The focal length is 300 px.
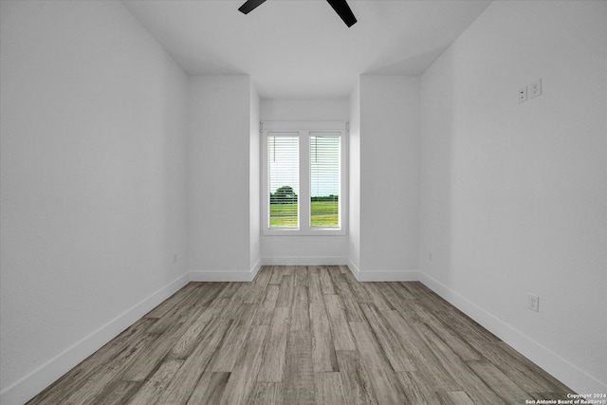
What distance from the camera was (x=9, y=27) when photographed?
1.56 meters

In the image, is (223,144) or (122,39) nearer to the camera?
(122,39)

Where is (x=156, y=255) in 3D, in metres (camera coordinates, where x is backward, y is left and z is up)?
(-3.05, 1.51, -0.54)

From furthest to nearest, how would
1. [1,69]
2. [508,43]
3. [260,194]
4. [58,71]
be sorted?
[260,194] → [508,43] → [58,71] → [1,69]

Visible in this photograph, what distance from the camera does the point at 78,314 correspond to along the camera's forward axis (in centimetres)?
197

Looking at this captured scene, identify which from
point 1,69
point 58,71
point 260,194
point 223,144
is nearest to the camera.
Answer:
point 1,69

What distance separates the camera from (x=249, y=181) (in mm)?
3977

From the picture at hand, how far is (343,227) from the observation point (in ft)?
16.1

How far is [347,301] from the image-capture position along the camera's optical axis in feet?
10.5

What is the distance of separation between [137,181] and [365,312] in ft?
8.07

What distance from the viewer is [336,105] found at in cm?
489

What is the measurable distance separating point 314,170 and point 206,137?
5.97 ft

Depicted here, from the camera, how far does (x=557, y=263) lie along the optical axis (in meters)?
1.85

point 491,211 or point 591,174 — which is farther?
point 491,211

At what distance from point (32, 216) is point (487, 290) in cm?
327

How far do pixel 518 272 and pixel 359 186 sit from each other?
2134 mm

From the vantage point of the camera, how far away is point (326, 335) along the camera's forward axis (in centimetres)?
237

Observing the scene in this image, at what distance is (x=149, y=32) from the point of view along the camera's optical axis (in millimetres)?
2967

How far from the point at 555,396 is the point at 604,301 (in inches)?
23.0

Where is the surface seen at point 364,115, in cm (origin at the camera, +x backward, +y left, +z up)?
(-399, -82, 117)

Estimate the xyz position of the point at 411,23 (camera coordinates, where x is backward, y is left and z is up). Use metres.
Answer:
(-2.83, -1.02, 1.70)

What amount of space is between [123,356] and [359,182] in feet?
10.2

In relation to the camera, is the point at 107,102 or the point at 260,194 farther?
the point at 260,194
